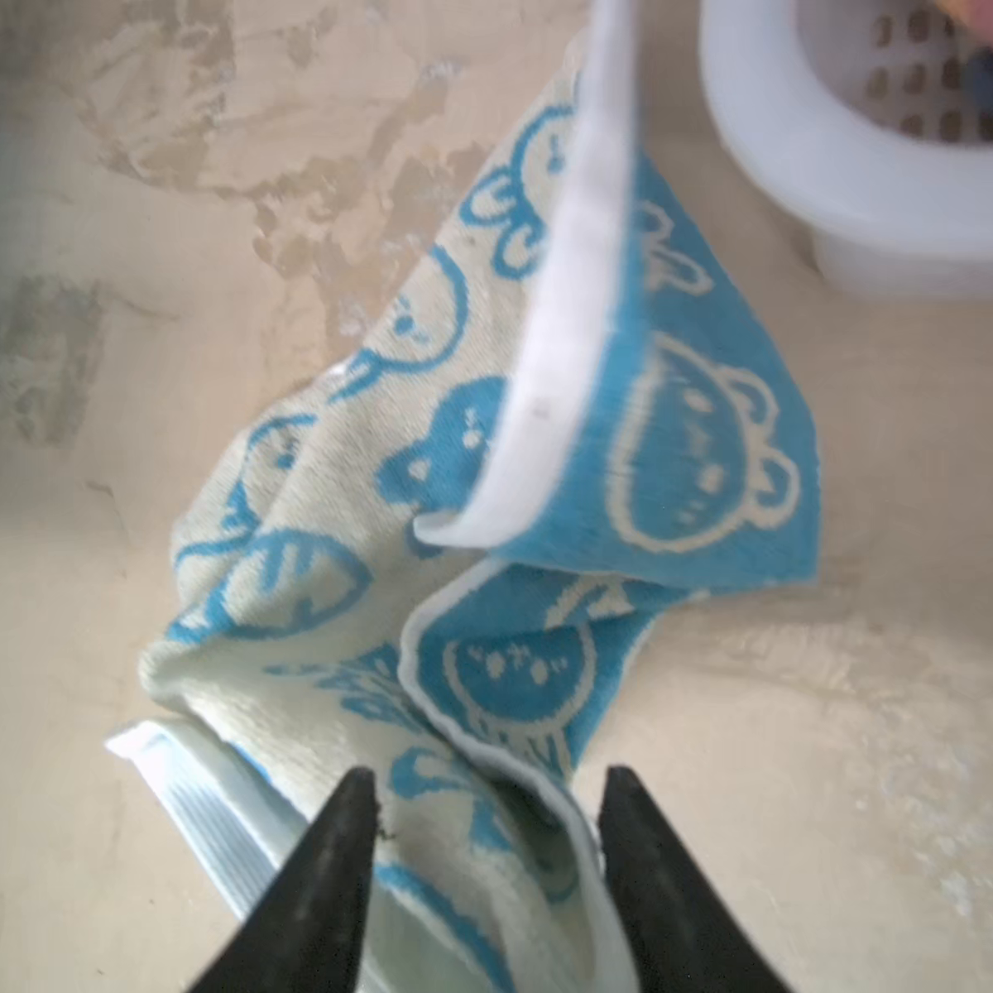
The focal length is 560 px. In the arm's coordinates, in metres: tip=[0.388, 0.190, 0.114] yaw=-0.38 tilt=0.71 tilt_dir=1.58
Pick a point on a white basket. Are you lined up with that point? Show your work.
White basket: pixel (958, 215)
Spot straight below the gripper: (575, 706)
Error right in the picture: about 0.073 m
Error up in the picture: about 0.080 m
Picture right, in the arm's axes = (cos(yaw), sin(yaw)) = (cos(-0.38), sin(-0.38)) = (0.929, -0.371)
Picture up, in the arm's axes = (-sin(yaw), cos(yaw)) = (0.371, 0.929)
Move = error right * picture right + error up * picture up = 0.073 * (0.929, -0.371) + 0.080 * (0.371, 0.929) = (0.097, 0.047) m
Goal = tip + move = (0.388, 0.190) + (0.097, 0.047) = (0.485, 0.237) m
Distance to move = sqrt(0.097^2 + 0.047^2) = 0.108 m
Lined up (within 0.02 m)? 0.108 >= 0.02, so no
